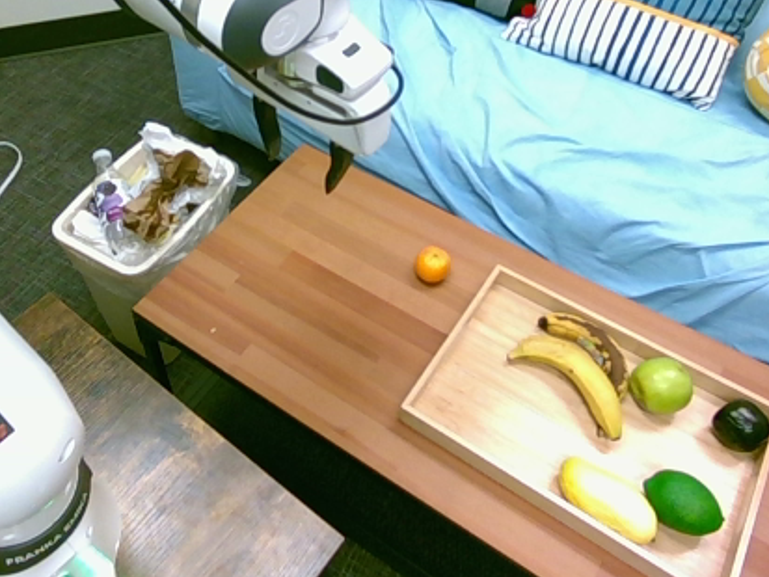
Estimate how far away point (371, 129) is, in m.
0.73
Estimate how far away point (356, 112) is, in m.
0.72
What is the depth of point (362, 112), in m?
0.72
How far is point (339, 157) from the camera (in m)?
0.81
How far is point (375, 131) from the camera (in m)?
0.74
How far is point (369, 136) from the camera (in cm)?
73.7
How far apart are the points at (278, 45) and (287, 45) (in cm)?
1.2
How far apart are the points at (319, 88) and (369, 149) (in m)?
0.08
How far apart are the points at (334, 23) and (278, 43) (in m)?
0.10
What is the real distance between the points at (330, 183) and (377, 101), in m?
0.15
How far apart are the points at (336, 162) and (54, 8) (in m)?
0.44
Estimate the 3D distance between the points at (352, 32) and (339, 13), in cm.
3.9
